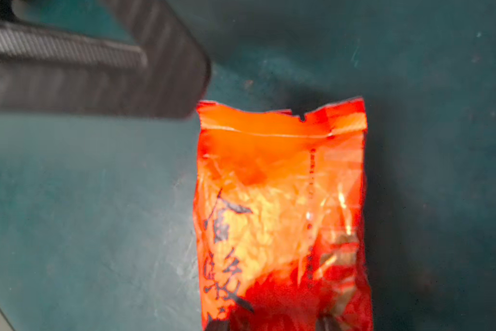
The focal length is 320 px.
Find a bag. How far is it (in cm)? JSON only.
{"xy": [277, 203], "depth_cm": 9.1}
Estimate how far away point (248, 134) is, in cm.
9.8
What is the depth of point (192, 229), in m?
0.144
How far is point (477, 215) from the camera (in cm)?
10.1
